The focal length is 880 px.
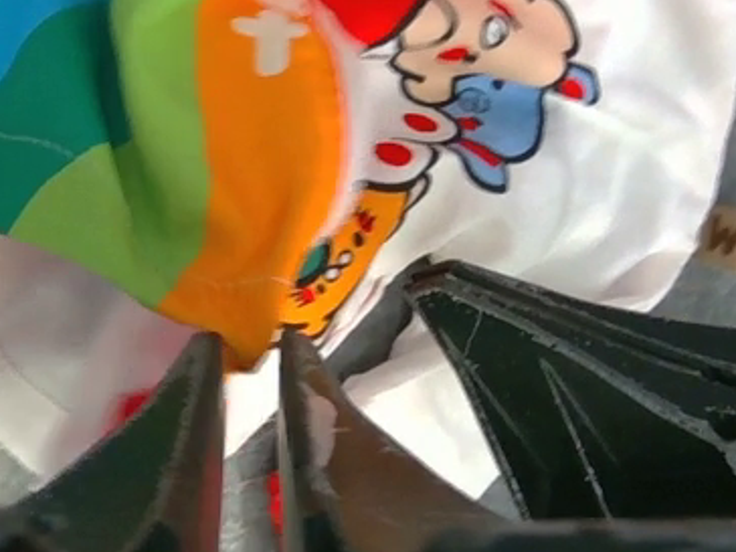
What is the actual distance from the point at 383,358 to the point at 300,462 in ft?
0.884

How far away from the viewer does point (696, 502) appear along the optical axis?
22.8 cm

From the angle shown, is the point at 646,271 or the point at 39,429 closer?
the point at 39,429

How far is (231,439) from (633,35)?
0.755ft

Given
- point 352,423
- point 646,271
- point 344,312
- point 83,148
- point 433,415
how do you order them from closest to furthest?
point 352,423 < point 83,148 < point 344,312 < point 433,415 < point 646,271

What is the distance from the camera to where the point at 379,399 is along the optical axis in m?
0.347

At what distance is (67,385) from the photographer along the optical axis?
0.289 metres

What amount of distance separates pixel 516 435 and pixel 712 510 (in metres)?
0.050

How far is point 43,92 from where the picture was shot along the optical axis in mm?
225

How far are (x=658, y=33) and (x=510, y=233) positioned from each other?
0.111 m

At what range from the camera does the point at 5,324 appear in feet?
0.893

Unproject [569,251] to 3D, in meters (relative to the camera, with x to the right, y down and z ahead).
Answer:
(0.085, -0.011, 0.389)

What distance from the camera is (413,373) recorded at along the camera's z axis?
0.354m

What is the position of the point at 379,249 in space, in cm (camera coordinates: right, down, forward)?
(0.3, -0.9, 30.4)

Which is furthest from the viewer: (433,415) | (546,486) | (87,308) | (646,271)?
(646,271)

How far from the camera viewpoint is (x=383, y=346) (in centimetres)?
36.2

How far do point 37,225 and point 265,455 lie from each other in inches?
6.17

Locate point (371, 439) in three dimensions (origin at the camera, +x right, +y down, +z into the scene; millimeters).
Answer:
(0, 18, 99)

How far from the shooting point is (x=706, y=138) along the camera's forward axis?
0.413m

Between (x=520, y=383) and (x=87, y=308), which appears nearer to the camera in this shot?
(x=520, y=383)

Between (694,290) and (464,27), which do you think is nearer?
(464,27)

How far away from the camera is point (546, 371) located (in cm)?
23.3

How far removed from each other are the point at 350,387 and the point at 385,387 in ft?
0.044
